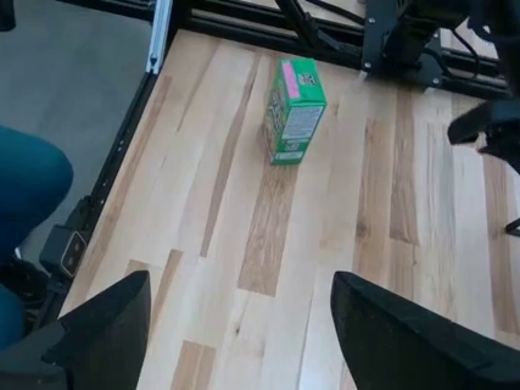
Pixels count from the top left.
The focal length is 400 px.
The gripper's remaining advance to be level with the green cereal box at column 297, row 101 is 14.4 in.
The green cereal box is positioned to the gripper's right.
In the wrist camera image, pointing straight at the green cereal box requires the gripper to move up.
